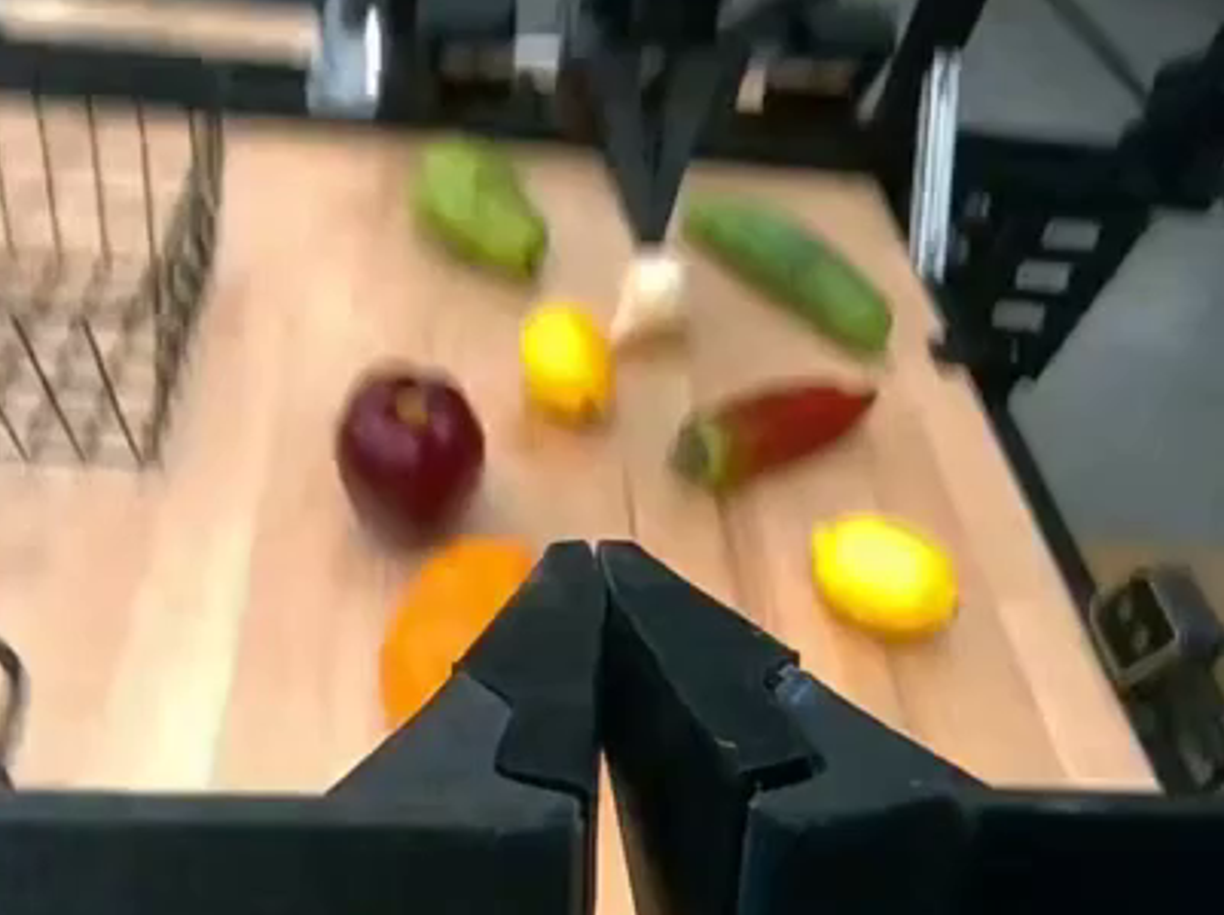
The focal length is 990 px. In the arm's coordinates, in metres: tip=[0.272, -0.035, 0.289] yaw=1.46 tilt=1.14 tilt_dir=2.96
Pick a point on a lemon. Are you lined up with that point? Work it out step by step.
Lemon: at (883, 571)
Where the gripper would land if it went straight down: below the image
Gap right in the image ≈ 0.203 m
Gap up in the image ≈ 0.214 m
Image right, in the arm's axes = (cos(yaw), sin(yaw)) = (cos(1.46), sin(1.46)) = (0.111, 0.994)
Image up, in the arm's axes = (-sin(yaw), cos(yaw)) = (-0.994, 0.111)
Move = gap right · image right + gap up · image up = 0.203 · (0.111, 0.994) + 0.214 · (-0.994, 0.111) = (-0.190, 0.226) m
New position = tip + move = (0.272, -0.035) + (-0.190, 0.226) = (0.082, 0.191) m
Length of the move = √((-0.190)² + 0.226²) = 0.295 m
Lined up (within 0.02 m)? 0.295 ≥ 0.02, so no
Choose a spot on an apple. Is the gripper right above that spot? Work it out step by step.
Apple: at (410, 428)
Where the gripper would land if it went straight down: below the image
Gap right in the image ≈ -0.020 m
Gap up in the image ≈ 0.244 m
Image right, in the arm's axes = (cos(yaw), sin(yaw)) = (cos(1.46), sin(1.46)) = (0.111, 0.994)
Image up, in the arm's axes = (-sin(yaw), cos(yaw)) = (-0.994, 0.111)
Move = gap right · image right + gap up · image up = -0.020 · (0.111, 0.994) + 0.244 · (-0.994, 0.111) = (-0.245, 0.007) m
New position = tip + move = (0.272, -0.035) + (-0.245, 0.007) = (0.027, -0.028) m
Length of the move = √((-0.245)² + 0.007²) = 0.245 m
Lined up (within 0.02 m)? 0.245 ≥ 0.02, so no
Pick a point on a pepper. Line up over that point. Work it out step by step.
Pepper: at (782, 422)
Where the gripper would land if it went straight down: below the image
Gap right in the image ≈ 0.179 m
Gap up in the image ≈ 0.318 m
Image right, in the arm's axes = (cos(yaw), sin(yaw)) = (cos(1.46), sin(1.46)) = (0.111, 0.994)
Image up, in the arm's axes = (-sin(yaw), cos(yaw)) = (-0.994, 0.111)
Move = gap right · image right + gap up · image up = 0.179 · (0.111, 0.994) + 0.318 · (-0.994, 0.111) = (-0.296, 0.213) m
New position = tip + move = (0.272, -0.035) + (-0.296, 0.213) = (-0.024, 0.178) m
Length of the move = √((-0.296)² + 0.213²) = 0.365 m
Lined up before moving (within 0.02 m)? 0.365 ≥ 0.02, so no
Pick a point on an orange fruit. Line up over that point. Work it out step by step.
Orange fruit: at (465, 587)
Where the gripper would land if it went straight down: below the image
Gap right in the image ≈ 0.007 m
Gap up in the image ≈ 0.178 m
Image right, in the arm's axes = (cos(yaw), sin(yaw)) = (cos(1.46), sin(1.46)) = (0.111, 0.994)
Image up, in the arm's axes = (-sin(yaw), cos(yaw)) = (-0.994, 0.111)
Move = gap right · image right + gap up · image up = 0.007 · (0.111, 0.994) + 0.178 · (-0.994, 0.111) = (-0.176, 0.027) m
New position = tip + move = (0.272, -0.035) + (-0.176, 0.027) = (0.096, -0.008) m
Length of the move = √((-0.176)² + 0.027²) = 0.178 m
Lined up before moving (within 0.02 m)? 0.178 ≥ 0.02, so no
